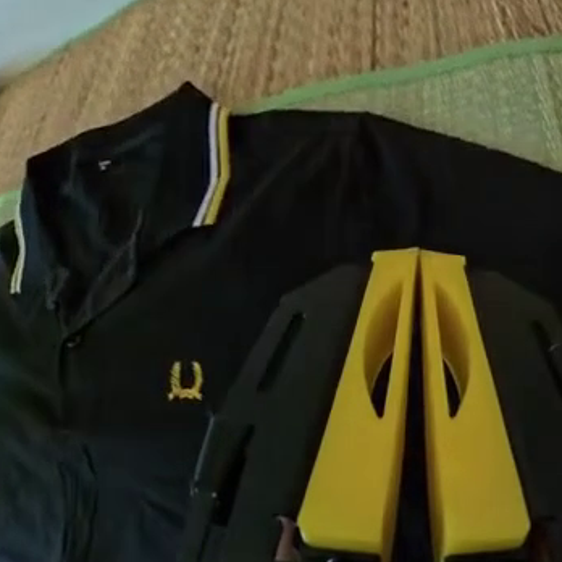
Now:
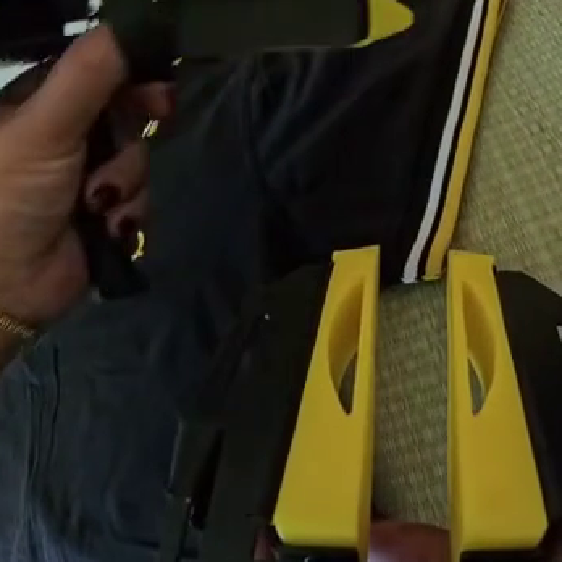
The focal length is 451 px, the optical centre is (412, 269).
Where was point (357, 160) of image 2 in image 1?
hidden
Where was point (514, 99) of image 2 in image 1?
out of view
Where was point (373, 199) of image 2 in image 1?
hidden
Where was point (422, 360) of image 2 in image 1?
out of view
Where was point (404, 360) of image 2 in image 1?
out of view
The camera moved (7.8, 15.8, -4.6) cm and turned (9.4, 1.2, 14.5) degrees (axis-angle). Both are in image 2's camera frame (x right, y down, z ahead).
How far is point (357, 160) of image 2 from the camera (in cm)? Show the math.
Same point in image 1: hidden, so can't triangulate
Depth ~ 22.9 cm
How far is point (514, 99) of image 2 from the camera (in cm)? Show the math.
Same point in image 1: out of view, so can't triangulate
Depth ~ 22.2 cm
